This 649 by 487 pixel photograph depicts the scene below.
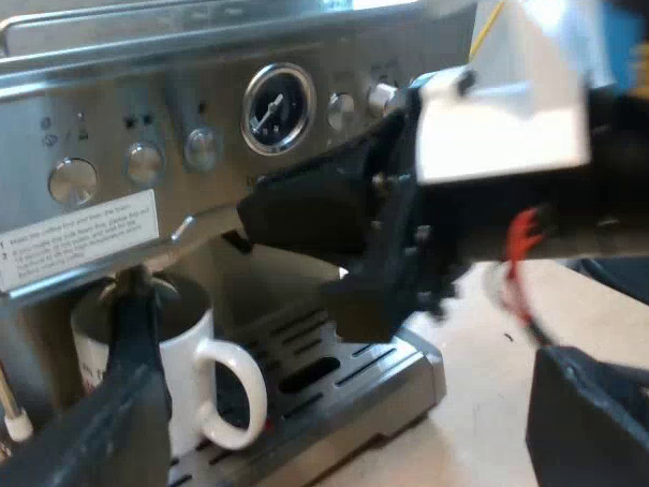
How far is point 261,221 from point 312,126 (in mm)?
84

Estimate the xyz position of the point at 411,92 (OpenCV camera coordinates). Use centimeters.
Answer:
(3.1, -5.3, 23.1)

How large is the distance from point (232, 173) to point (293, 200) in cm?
6.5

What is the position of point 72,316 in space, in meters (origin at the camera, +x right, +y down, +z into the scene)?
(-0.147, 0.043, 0.381)

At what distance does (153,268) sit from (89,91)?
0.12 metres

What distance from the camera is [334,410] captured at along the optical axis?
17.76 inches

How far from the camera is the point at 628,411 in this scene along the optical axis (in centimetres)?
9.0

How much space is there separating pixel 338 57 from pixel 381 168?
106 millimetres

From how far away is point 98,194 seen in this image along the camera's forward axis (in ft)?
0.87

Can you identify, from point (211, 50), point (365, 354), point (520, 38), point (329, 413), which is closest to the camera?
point (520, 38)

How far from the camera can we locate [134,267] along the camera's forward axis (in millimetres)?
330

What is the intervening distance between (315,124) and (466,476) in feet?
0.96

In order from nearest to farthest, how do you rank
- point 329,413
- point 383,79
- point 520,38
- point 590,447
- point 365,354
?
1. point 590,447
2. point 520,38
3. point 383,79
4. point 329,413
5. point 365,354

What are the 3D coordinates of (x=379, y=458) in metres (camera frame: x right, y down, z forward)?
(0.041, 0.162, 0.487)

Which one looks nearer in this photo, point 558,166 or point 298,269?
point 558,166

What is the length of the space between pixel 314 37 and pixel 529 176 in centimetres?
15.3

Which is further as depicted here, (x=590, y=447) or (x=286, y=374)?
(x=286, y=374)

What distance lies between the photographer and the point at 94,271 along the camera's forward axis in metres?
0.28

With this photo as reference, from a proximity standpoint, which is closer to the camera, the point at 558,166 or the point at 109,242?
the point at 558,166

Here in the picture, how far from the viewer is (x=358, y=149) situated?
248mm

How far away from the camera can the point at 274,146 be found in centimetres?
32.2

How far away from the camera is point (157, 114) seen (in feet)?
0.88

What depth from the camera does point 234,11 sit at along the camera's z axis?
11.53 inches
